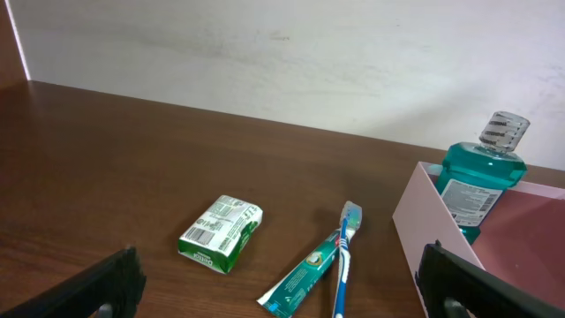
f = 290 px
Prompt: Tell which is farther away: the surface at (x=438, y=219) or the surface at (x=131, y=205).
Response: surface at (x=131, y=205)

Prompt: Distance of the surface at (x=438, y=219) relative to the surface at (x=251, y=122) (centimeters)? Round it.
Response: 41

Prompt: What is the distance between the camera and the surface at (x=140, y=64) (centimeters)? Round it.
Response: 58

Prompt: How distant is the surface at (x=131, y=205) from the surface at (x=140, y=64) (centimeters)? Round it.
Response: 36

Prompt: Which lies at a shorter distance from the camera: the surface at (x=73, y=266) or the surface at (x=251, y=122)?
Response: surface at (x=73, y=266)

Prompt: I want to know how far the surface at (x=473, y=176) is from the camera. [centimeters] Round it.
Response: 31

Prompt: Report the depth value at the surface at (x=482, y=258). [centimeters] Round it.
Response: 36

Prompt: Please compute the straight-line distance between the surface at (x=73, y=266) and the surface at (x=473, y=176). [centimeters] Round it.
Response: 41

